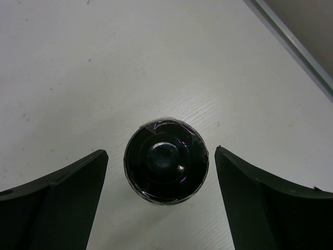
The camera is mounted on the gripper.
[request] How far laterally do the gripper fingers have to travel to be aligned with the black-capped bottle at <166, 164>?
[reply] 0.004 metres to the right
